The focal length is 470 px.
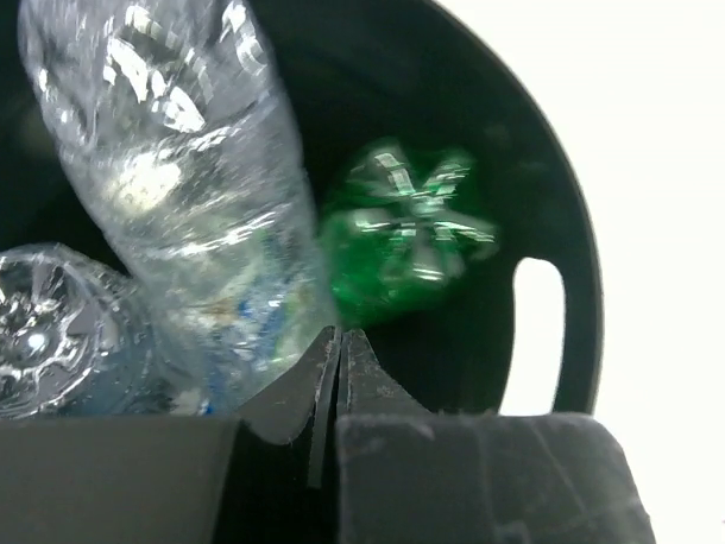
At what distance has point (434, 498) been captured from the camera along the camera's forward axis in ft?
0.101

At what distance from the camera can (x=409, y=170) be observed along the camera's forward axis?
7.51 inches

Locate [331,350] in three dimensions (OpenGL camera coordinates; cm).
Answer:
(-0.8, -2.0, -11.6)

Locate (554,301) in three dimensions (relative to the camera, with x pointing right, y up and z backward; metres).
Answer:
(0.067, -0.010, -0.163)

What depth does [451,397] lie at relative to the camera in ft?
0.667

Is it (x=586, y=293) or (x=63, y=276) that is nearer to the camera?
(x=586, y=293)

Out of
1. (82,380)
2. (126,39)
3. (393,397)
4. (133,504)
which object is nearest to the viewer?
(133,504)

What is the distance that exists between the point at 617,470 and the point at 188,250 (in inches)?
6.10

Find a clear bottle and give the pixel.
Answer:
[181, 181]

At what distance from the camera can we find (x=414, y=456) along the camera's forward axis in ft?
0.113

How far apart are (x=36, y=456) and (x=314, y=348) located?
8.8 cm

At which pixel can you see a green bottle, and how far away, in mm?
(414, 234), 181 mm

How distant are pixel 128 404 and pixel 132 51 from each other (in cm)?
12.5

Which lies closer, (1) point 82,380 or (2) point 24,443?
(2) point 24,443

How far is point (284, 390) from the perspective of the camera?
0.296 feet

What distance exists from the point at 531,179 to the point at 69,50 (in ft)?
0.500

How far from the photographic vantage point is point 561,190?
153 mm

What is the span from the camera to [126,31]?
0.140 metres

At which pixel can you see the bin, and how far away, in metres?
(574, 265), 0.154 metres

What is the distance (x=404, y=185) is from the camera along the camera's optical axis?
18.8cm
